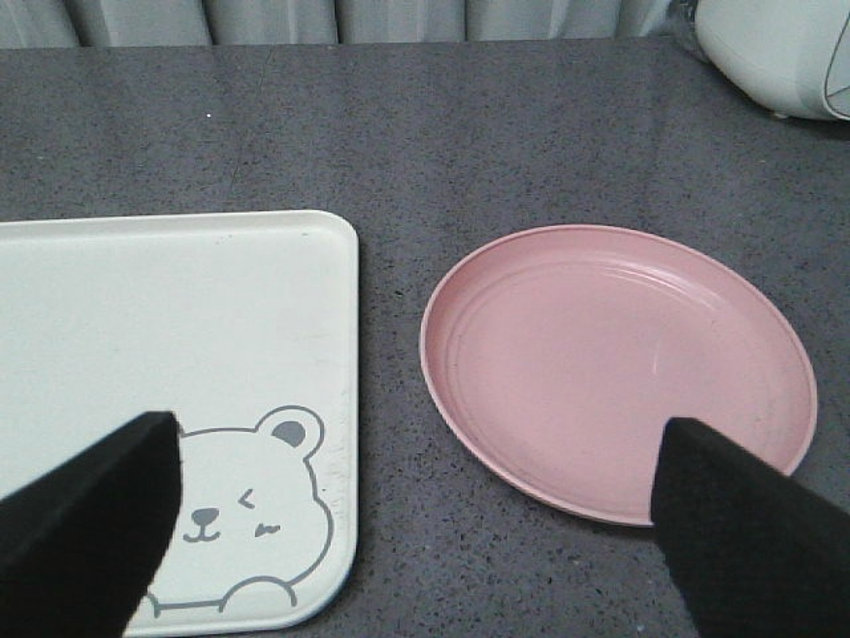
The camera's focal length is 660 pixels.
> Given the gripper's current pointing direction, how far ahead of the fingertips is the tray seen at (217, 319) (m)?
0.259 m
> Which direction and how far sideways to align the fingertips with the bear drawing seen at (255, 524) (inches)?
3.0 in to the left
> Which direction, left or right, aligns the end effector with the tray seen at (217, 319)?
left
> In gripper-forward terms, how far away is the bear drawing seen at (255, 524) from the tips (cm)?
14.3 cm
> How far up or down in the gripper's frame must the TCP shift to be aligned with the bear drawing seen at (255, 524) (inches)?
5.2 in down
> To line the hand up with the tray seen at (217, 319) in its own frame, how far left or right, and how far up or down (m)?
0.120 m to the left, 0.080 m down
